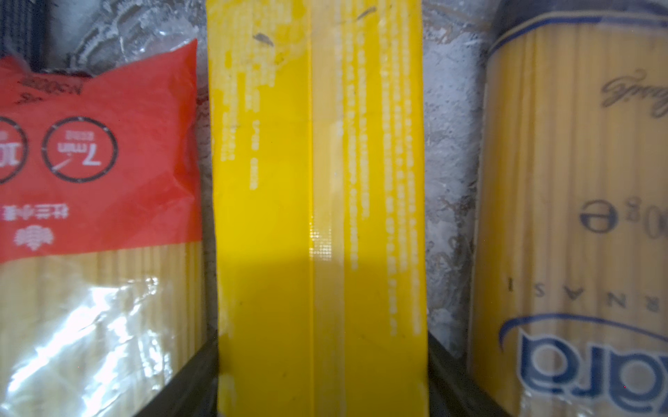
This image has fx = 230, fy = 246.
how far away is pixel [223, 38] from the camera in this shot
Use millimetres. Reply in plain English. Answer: From the viewpoint of this photo, pixel [223, 38] is 82 mm away.
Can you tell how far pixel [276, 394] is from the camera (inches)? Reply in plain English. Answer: The z-distance from the camera to pixel [276, 394] is 2.9 in.
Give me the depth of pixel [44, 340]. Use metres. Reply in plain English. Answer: Pixel [44, 340] sits 0.075 m from the camera.
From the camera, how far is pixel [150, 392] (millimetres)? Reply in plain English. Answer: Looking through the camera, pixel [150, 392] is about 81 mm away.
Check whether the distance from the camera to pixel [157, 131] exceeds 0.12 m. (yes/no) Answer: no
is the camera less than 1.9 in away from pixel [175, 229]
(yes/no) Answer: no
